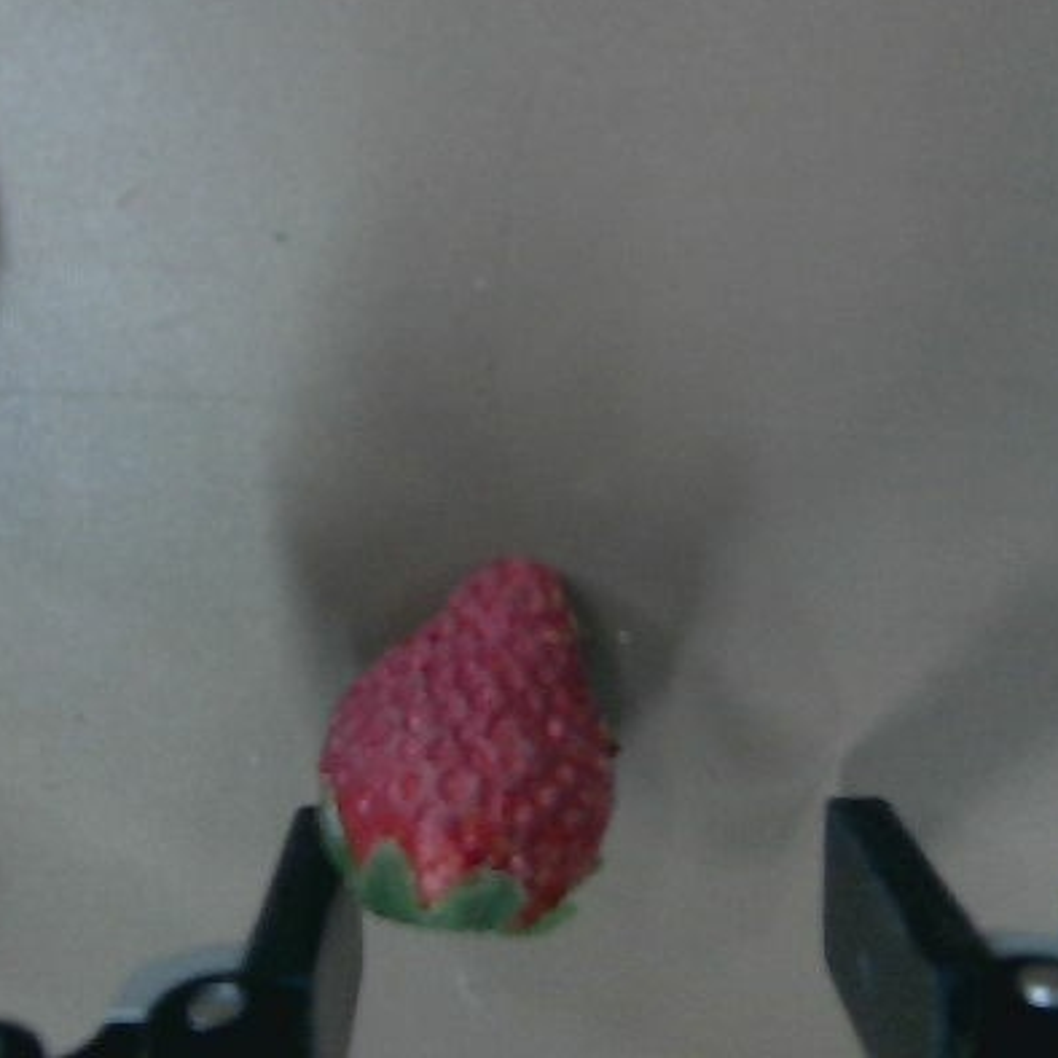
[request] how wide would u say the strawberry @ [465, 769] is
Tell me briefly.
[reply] The strawberry @ [465, 769] has a width of 0.029 m.
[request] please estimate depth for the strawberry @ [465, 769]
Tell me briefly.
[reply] Looking through the camera, the strawberry @ [465, 769] is about 0.116 m away.
